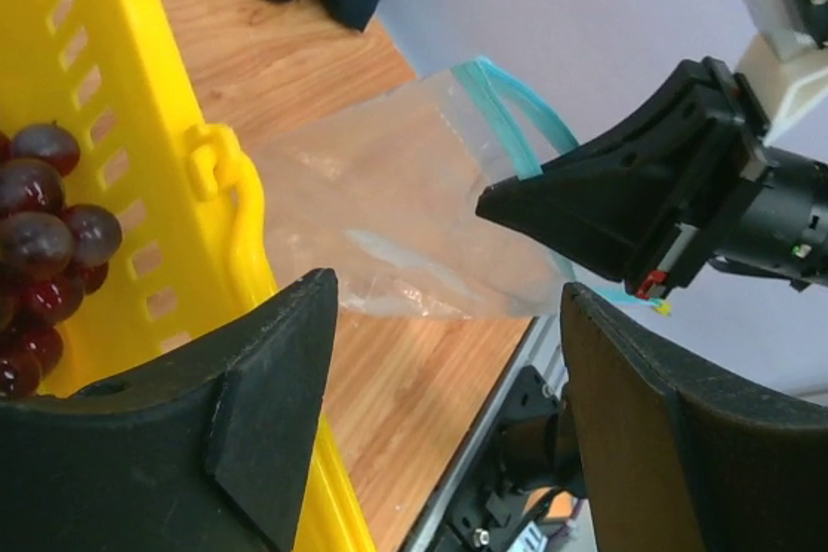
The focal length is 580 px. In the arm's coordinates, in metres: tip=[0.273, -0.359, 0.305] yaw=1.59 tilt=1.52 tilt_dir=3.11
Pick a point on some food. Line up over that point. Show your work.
Food: at (40, 250)
Where the gripper would land: (103, 464)
Error right in the image ≈ -0.082 m
Error up in the image ≈ 0.011 m
Image right, in the arm's axes = (cos(yaw), sin(yaw)) = (cos(1.59), sin(1.59)) = (-0.019, 1.000)
Image up, in the arm's axes = (-sin(yaw), cos(yaw)) = (-1.000, -0.019)
Move = error right × image right + error up × image up = -0.082 × (-0.019, 1.000) + 0.011 × (-1.000, -0.019) = (-0.009, -0.082) m
Goal = tip + move = (0.273, -0.359) + (-0.009, -0.082) = (0.264, -0.441) m
Length of the move = √((-0.009)² + (-0.082)²) = 0.082 m
Lined up before moving (within 0.02 m)? 0.082 ≥ 0.02, so no
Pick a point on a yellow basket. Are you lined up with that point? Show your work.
Yellow basket: at (70, 39)
Where the gripper would land: (103, 464)
Error right in the image ≈ -0.103 m
Error up in the image ≈ 0.093 m
Image right, in the arm's axes = (cos(yaw), sin(yaw)) = (cos(1.59), sin(1.59)) = (-0.019, 1.000)
Image up, in the arm's axes = (-sin(yaw), cos(yaw)) = (-1.000, -0.019)
Move = error right × image right + error up × image up = -0.103 × (-0.019, 1.000) + 0.093 × (-1.000, -0.019) = (-0.091, -0.105) m
Goal = tip + move = (0.273, -0.359) + (-0.091, -0.105) = (0.182, -0.464) m
Length of the move = √((-0.091)² + (-0.105)²) = 0.139 m
Lined up (within 0.02 m)? 0.139 ≥ 0.02, so no
